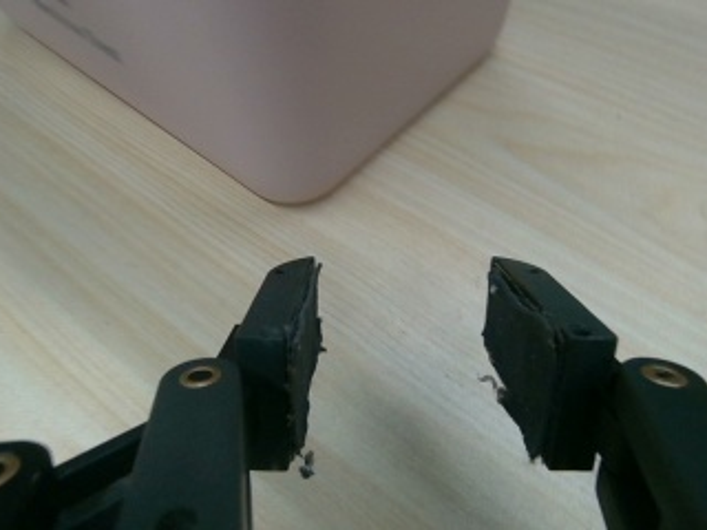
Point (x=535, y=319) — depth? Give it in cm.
7.7 centimetres
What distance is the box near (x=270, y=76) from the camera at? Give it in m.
0.126 metres
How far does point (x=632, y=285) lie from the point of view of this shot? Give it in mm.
158 millimetres
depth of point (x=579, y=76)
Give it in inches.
8.5 inches
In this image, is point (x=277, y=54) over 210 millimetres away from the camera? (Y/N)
N
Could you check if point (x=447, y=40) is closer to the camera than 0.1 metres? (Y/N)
N
